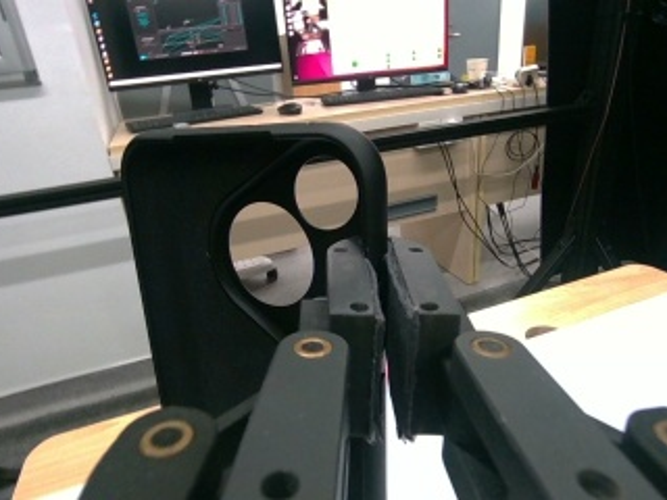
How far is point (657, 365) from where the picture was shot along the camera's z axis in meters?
0.435

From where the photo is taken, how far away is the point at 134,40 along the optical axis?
4.847 feet

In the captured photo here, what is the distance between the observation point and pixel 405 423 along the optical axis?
0.277ft

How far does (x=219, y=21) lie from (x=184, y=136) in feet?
5.324

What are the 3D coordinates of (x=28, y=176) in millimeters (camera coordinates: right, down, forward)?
(-789, -191, 1151)

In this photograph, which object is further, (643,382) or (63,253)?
(63,253)

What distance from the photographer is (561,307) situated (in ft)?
1.891

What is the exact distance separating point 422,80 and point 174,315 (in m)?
1.841

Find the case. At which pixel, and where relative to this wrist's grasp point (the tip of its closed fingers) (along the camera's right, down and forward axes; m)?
(188, 259), offset (-0.058, -0.004, 0.041)

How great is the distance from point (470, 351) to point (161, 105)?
2.063 metres

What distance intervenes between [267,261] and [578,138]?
1.253 m

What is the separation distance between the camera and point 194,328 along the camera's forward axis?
0.163 meters

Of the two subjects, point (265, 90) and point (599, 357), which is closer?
point (599, 357)

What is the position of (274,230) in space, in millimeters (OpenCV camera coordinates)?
(-196, -65, 1492)

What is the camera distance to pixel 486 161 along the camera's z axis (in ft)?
5.397

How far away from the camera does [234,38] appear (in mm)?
1575

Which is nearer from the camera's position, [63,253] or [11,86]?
[11,86]

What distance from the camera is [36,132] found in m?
1.122
